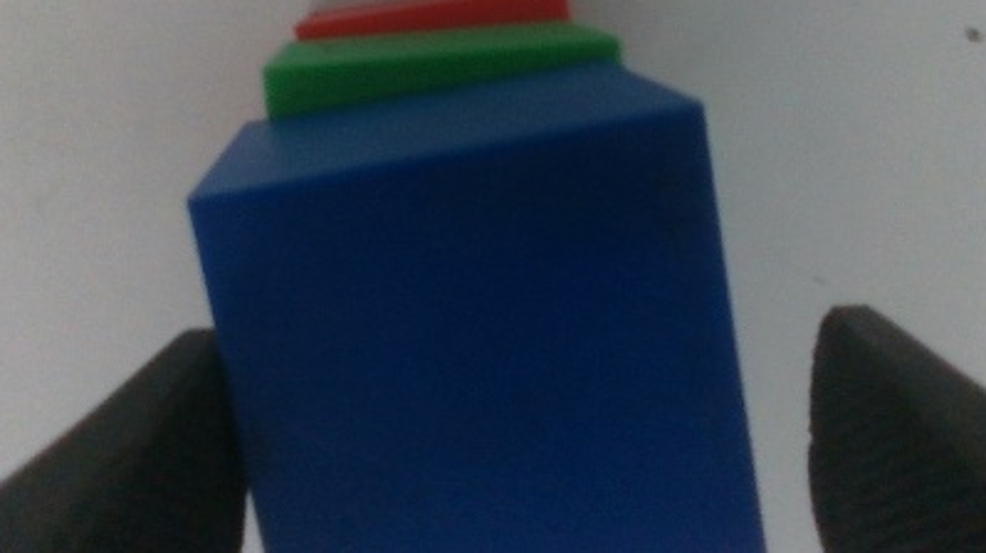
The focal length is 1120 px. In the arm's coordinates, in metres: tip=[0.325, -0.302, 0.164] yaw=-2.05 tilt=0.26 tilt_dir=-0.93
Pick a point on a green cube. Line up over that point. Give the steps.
Green cube: at (441, 62)
Spot straight below the gripper: (541, 387)
Offset right in the picture ≈ -0.005 m
Offset up in the picture ≈ 0.029 m
Picture right, in the arm's axes = (cos(yaw), sin(yaw)) = (cos(-2.05), sin(-2.05)) = (-0.461, -0.887)
Picture up, in the arm's axes = (-sin(yaw), cos(yaw)) = (0.887, -0.461)
Move = offset right × picture right + offset up × picture up = -0.005 × (-0.461, -0.887) + 0.029 × (0.887, -0.461) = (0.028, -0.009) m
Goal = tip + move = (0.325, -0.302) + (0.028, -0.009) = (0.353, -0.311) m
Length of the move = √(0.028² + (-0.009)²) = 0.029 m
Lined up to begin with (within 0.02 m)? 0.029 ≥ 0.02, so no
